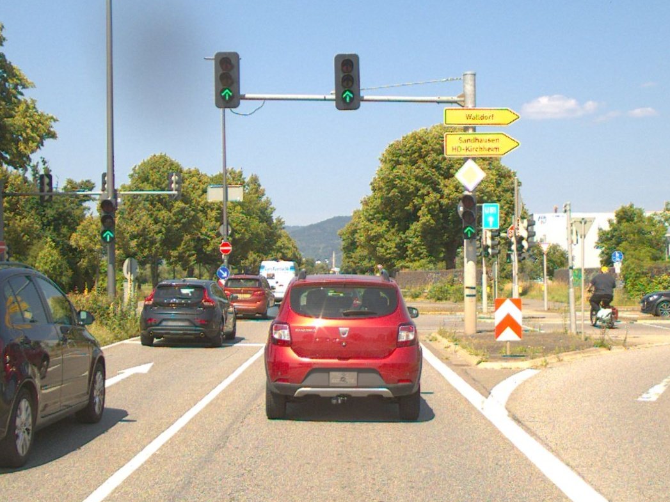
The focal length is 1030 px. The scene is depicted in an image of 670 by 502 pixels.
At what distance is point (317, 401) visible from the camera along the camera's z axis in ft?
37.4

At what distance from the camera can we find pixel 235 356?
797 inches

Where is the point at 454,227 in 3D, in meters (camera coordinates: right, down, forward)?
(9.18, -1.67, 79.55)

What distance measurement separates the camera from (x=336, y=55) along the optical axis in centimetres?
2693

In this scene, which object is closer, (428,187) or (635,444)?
(635,444)

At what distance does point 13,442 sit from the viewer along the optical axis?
800 cm

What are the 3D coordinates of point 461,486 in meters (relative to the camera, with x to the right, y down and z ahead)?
(0.94, 1.67, 7.65)

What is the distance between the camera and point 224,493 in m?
7.38

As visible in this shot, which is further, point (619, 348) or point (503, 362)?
point (619, 348)

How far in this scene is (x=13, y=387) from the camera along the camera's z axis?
808 cm

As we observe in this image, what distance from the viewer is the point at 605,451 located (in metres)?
9.18

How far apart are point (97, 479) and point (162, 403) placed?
479 cm

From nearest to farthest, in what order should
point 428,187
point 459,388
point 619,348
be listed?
point 459,388 < point 619,348 < point 428,187

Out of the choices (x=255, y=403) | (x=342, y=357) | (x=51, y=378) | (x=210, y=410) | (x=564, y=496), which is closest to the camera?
(x=564, y=496)

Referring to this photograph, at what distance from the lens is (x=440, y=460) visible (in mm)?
8786

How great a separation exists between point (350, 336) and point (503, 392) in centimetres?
403

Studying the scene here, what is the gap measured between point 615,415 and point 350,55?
17001 mm

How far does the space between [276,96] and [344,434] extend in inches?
713

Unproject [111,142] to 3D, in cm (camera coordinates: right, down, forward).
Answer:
(-591, -275, 2747)

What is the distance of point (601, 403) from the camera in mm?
12936

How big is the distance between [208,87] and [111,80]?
2.74 meters

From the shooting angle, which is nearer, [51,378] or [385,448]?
[51,378]

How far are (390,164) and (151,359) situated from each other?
60862mm
